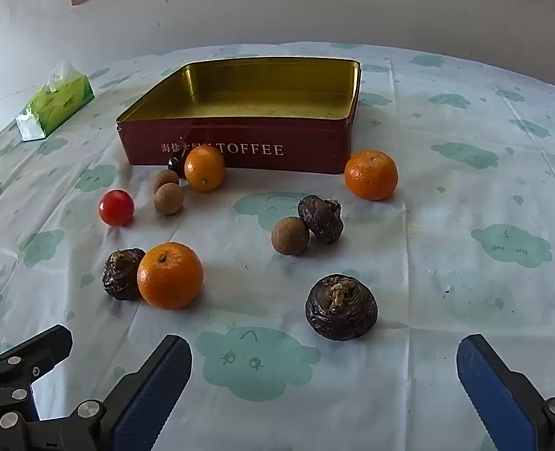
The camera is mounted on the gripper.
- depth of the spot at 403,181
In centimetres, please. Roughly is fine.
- 26 cm or so.
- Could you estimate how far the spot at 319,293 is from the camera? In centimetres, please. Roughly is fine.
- Roughly 17 cm.
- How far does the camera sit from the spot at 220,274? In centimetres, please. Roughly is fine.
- About 21 cm from the camera.
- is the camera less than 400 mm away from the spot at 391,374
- Yep.
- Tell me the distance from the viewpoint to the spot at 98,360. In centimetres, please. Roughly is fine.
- Somewhere near 17 cm.
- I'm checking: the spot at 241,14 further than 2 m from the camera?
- Nope.
